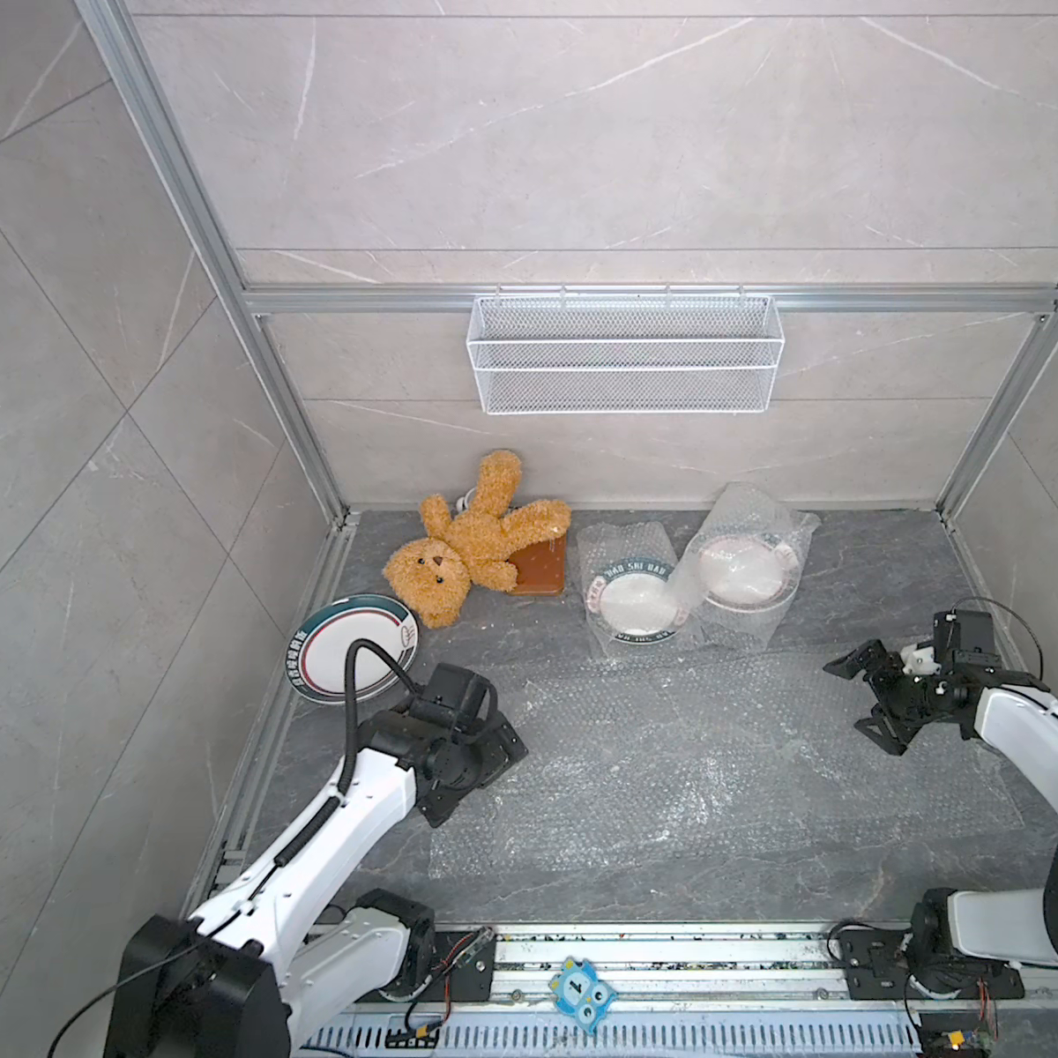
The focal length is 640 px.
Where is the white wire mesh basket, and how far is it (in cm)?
(666, 343), 87.3 cm
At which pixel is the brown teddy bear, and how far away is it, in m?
(431, 573), 1.019 m
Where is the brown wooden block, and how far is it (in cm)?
(541, 564), 110.7 cm
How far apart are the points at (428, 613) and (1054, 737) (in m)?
0.836
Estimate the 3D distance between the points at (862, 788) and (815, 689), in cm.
15.4
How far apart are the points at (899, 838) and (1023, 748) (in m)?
0.347
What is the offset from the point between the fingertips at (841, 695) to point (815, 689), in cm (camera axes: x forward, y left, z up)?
7.6, 1.2, -0.8
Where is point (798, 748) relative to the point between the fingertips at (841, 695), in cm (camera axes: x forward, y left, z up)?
1.1, 5.8, -7.9
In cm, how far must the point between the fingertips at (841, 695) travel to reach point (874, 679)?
11.2
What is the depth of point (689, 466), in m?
1.199
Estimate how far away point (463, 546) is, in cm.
106.5
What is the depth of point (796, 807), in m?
0.862
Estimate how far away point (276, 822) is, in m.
0.863
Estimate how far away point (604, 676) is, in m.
1.000
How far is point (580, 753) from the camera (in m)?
0.907
